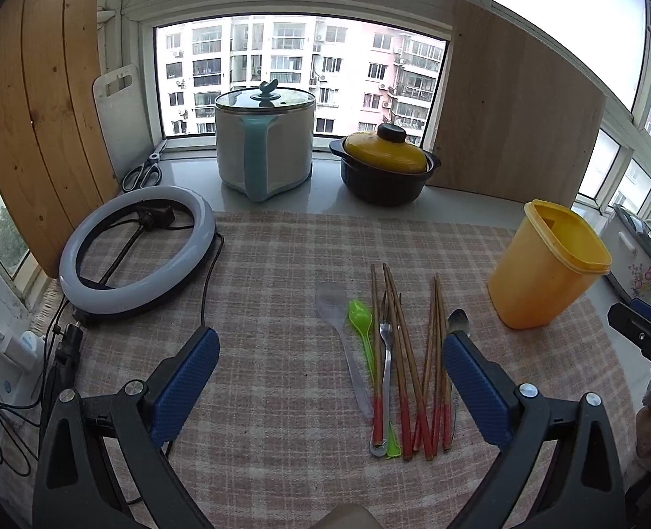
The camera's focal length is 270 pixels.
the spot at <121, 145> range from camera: 389 mm
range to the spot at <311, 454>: 194 mm
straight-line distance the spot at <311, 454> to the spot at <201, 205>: 336 mm
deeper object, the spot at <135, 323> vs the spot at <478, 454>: the spot at <135, 323>
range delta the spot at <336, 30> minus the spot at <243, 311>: 116 mm
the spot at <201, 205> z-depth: 354 mm
